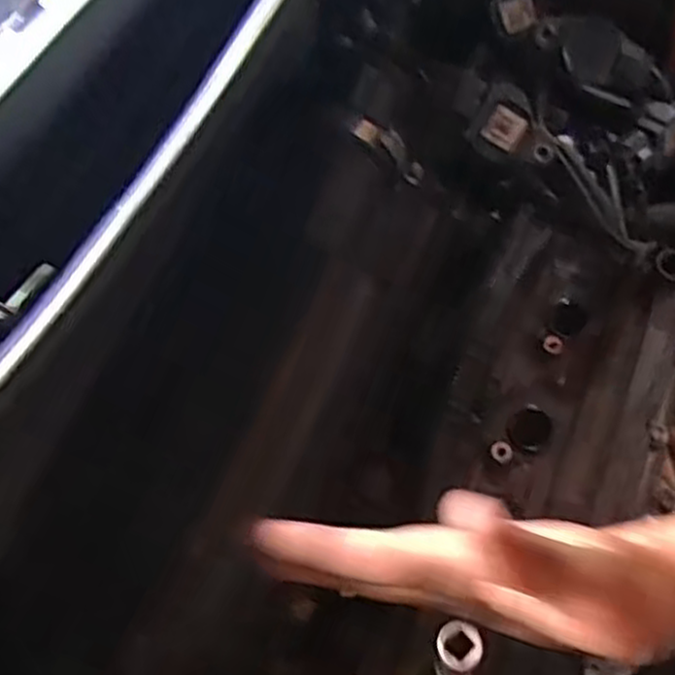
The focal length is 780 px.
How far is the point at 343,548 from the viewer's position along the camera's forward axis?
29.1 centimetres

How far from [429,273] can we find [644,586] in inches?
9.15

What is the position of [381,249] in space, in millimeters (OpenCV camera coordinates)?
(26, -48, 436)

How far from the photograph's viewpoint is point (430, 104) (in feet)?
1.478

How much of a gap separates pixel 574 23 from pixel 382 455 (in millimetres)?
287

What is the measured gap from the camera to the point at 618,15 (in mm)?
682

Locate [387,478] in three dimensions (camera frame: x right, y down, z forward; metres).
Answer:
(0.029, 0.081, 0.438)

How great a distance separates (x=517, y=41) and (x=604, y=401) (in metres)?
0.239

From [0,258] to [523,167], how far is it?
0.280 metres

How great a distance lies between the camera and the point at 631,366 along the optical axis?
1.559ft

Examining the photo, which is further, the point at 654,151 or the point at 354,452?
the point at 654,151

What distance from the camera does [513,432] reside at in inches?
18.69

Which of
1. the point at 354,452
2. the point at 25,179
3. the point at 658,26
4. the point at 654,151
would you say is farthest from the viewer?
the point at 658,26

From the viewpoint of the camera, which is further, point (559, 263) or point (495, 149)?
point (559, 263)

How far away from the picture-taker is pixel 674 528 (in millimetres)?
302

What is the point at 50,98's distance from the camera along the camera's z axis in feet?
1.220

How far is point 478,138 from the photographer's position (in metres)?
0.450

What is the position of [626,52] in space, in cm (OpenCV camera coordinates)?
(18.3, -17.8, 48.5)

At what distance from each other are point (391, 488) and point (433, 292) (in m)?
0.115

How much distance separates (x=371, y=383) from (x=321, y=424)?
37 mm

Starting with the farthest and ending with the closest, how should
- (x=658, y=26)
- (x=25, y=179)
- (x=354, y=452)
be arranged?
(x=658, y=26) > (x=354, y=452) > (x=25, y=179)

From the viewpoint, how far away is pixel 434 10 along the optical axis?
64.8cm
